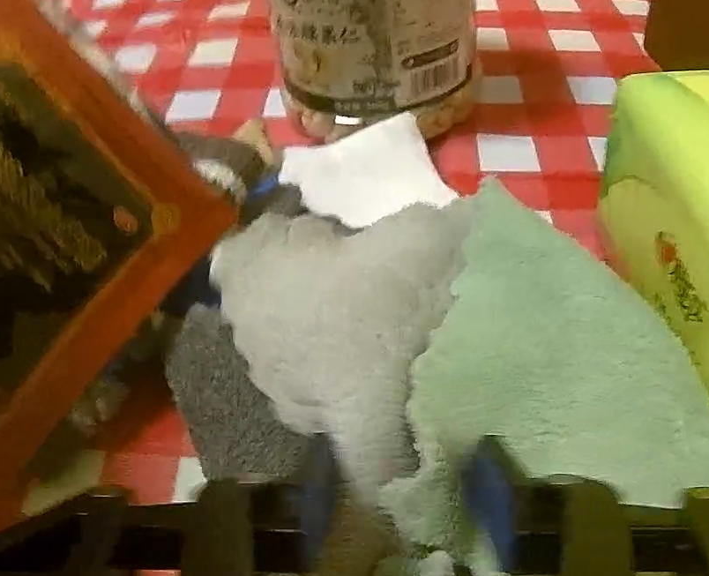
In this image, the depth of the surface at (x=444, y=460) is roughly 145 millimeters.
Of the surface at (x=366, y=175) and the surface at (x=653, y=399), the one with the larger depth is the surface at (x=366, y=175).
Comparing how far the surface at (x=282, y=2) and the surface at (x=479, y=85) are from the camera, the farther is the surface at (x=479, y=85).
